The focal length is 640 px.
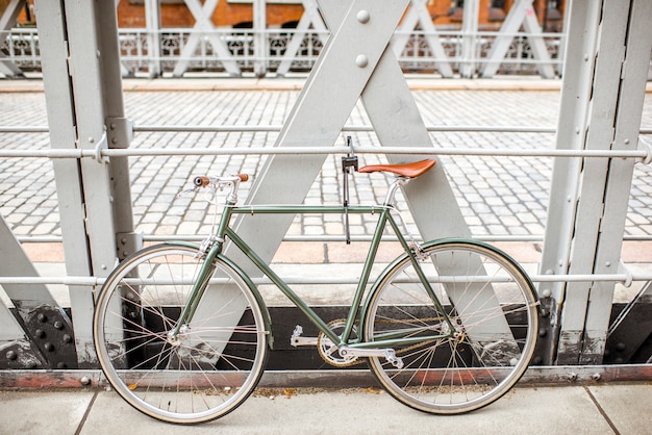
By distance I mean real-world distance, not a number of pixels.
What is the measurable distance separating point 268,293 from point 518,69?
16.3 meters

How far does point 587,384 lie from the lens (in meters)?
3.52

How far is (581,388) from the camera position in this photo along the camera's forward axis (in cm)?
348

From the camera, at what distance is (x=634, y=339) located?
3.99 m

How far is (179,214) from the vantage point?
20.8ft

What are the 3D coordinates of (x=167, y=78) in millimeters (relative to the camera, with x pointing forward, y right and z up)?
(16953, -4206, 3682)

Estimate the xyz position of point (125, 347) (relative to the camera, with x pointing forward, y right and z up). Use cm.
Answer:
(351, -110, -71)

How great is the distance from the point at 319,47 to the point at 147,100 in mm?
5829

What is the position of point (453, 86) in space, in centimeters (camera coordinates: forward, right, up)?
(1564, 312, 319)

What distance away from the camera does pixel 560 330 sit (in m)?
3.55

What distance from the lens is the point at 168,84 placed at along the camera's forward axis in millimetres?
15727

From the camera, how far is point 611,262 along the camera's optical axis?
3.41 m

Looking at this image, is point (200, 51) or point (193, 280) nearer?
point (193, 280)

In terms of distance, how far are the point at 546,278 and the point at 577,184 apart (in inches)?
20.4

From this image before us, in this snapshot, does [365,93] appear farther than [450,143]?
No

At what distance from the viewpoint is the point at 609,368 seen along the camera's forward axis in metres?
3.53

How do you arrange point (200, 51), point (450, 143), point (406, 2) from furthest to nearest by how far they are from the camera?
point (200, 51) > point (450, 143) > point (406, 2)

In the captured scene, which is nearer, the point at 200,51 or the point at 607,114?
the point at 607,114

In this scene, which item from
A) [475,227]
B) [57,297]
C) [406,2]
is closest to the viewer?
[406,2]

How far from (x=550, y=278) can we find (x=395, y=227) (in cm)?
90

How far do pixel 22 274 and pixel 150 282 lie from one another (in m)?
0.92

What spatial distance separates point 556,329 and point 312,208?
5.31 feet

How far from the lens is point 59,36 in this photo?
3.00 meters
